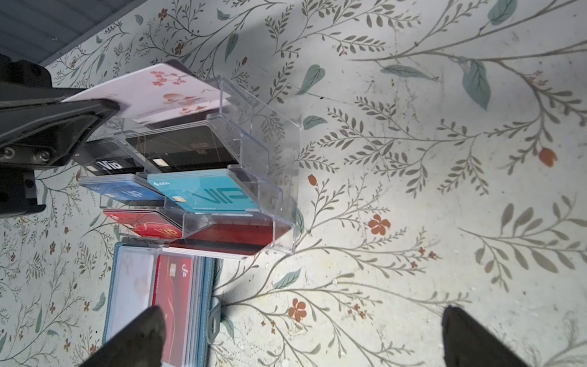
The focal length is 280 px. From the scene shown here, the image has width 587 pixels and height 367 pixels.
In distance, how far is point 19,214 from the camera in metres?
0.197

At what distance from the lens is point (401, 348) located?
7.41 inches

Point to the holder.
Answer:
[210, 286]

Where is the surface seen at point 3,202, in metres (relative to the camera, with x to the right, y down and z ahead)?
(-0.183, 0.010, 0.187)

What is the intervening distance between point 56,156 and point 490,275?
0.947 feet

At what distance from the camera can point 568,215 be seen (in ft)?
0.500

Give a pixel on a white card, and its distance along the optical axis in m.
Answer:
(161, 91), 0.166 m

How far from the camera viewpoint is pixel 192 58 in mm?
340

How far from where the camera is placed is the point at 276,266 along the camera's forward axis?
0.244 m

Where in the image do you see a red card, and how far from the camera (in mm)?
(174,286), 280 mm

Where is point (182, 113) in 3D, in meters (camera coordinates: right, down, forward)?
(-0.072, -0.044, 0.186)

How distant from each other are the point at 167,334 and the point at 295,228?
0.155 metres

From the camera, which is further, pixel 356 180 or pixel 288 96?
pixel 288 96

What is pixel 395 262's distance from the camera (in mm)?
196

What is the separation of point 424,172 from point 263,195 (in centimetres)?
11.5

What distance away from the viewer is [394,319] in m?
0.192

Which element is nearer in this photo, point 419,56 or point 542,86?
point 542,86

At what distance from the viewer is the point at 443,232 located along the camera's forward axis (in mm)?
183

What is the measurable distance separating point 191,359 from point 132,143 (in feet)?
0.588

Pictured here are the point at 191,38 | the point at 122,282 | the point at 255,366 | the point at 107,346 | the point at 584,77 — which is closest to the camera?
the point at 107,346
